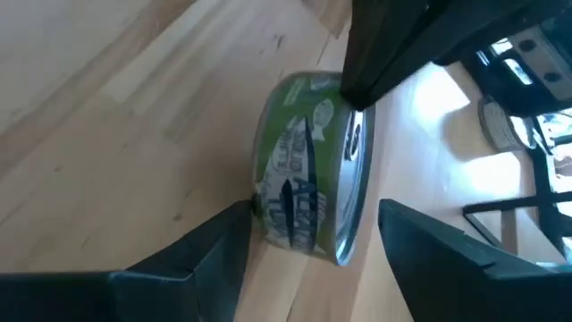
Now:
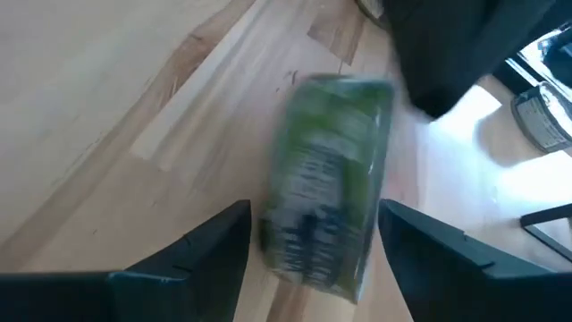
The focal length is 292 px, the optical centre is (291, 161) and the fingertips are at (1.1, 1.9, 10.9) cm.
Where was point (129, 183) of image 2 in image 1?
[99, 124]
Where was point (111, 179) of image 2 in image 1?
[80, 117]
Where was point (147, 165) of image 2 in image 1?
[119, 108]
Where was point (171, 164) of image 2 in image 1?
[146, 109]
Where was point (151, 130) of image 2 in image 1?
[127, 71]
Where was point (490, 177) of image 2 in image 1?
[446, 168]
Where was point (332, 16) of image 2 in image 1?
out of view
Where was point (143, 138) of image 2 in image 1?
[118, 78]
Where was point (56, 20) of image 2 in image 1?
out of view
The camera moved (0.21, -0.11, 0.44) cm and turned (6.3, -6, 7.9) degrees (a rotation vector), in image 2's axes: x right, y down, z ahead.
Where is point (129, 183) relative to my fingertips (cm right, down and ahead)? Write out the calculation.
Match in image 1: (99, 124)
Lens distortion: small
With the camera's turn undone = (99, 124) rotated by (-6.3, 6, -7.9) degrees = (140, 180)
Disparity in x = 140 - 129 = 11 px
Pixels from centre = 140 - 291 = -151 px
Depth = (focal length * move right - pixels from centre * move ahead) / disparity = (292 * 0.21 - (-151) * 0.44) / 11 = (61.32 - (-66.44)) / 11 = 127.76 / 11 = 11.6 cm
Right of the camera = (x - centre x) * depth / focal length = (129 - 291) * 11.6 / 292 = -6.4 cm
Down from the camera = (y - centre y) * depth / focal length = (183 - 161) * 11.6 / 292 = 0.9 cm
From the fingertips = (right, down, depth) - fingertips = (-6.4, 0.9, 11.6) - (1.1, 1.9, 10.9) = (-7.5, -1.0, 0.7) cm
Is that point where the fingertips would close? no
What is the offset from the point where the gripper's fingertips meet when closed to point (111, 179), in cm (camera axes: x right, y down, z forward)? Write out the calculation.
Match in image 1: (80, 117)
Lens distortion: small
With the camera's turn undone = (80, 117) rotated by (-6.3, 6, -7.9) degrees = (123, 176)
Disparity in x = 123 - 111 = 12 px
Pixels from centre = 123 - 291 = -168 px
Depth = (focal length * move right - pixels from centre * move ahead) / disparity = (292 * 0.21 - (-168) * 0.44) / 12 = (61.32 - (-73.92)) / 12 = 135.24 / 12 = 11.3 cm
Right of the camera = (x - centre x) * depth / focal length = (111 - 291) * 11.3 / 292 = -7.0 cm
Down from the camera = (y - centre y) * depth / focal length = (179 - 161) * 11.3 / 292 = 0.7 cm
From the fingertips = (right, down, depth) - fingertips = (-7.0, 0.7, 11.3) - (1.1, 1.9, 10.9) = (-8.1, -1.2, 0.4) cm
Is that point where the fingertips would close? no
